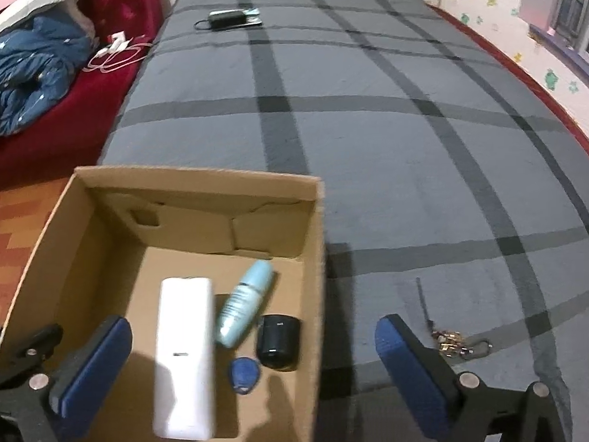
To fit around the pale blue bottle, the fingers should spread 2.8 centimeters.
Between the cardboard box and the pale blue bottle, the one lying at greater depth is the cardboard box.
